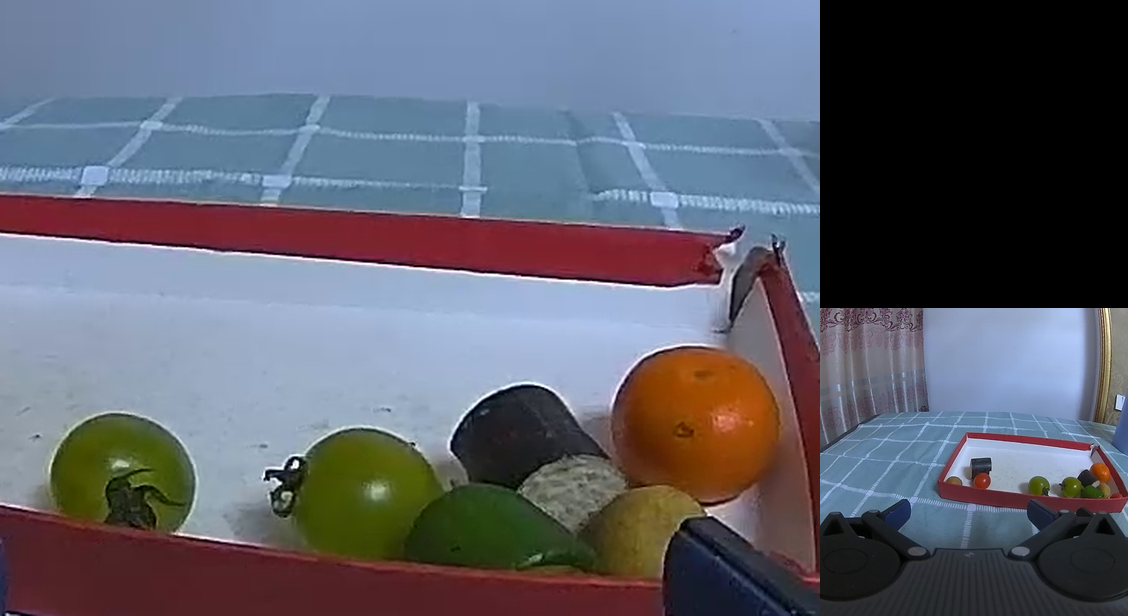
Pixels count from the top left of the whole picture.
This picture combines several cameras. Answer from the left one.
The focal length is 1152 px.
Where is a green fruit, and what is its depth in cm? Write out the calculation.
Pixel: (486, 527)
Edge pixels: (415, 523), (570, 531)
Size in the image = sqrt((570 - 415)^2 + (531 - 523)^2) = 155 px
Real size ≈ 3.3 cm
Distance = focal length * real size / size in the image = 1152 * 3.3 / 155 = 24.5 cm
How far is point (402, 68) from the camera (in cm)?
119.3
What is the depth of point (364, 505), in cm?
25.0
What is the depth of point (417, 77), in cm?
119.1
